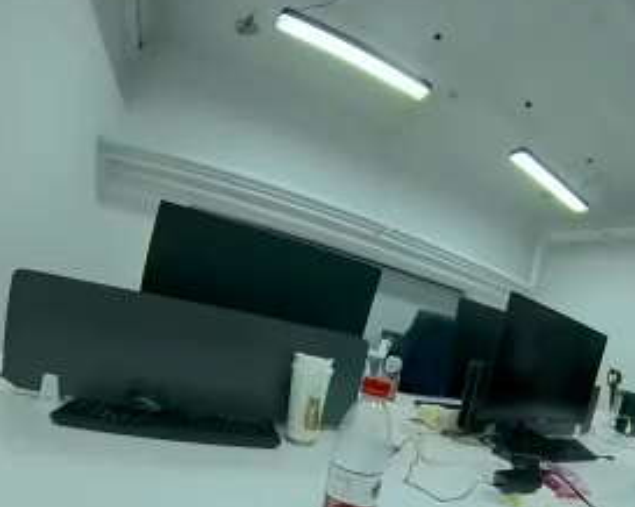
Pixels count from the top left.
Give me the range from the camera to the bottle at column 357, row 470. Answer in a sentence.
The distance from the camera to the bottle at column 357, row 470 is 32 cm.
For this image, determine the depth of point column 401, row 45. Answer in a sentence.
The distance from the camera to point column 401, row 45 is 302 cm.
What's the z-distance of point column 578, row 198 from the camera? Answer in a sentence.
Looking through the camera, point column 578, row 198 is about 301 cm away.
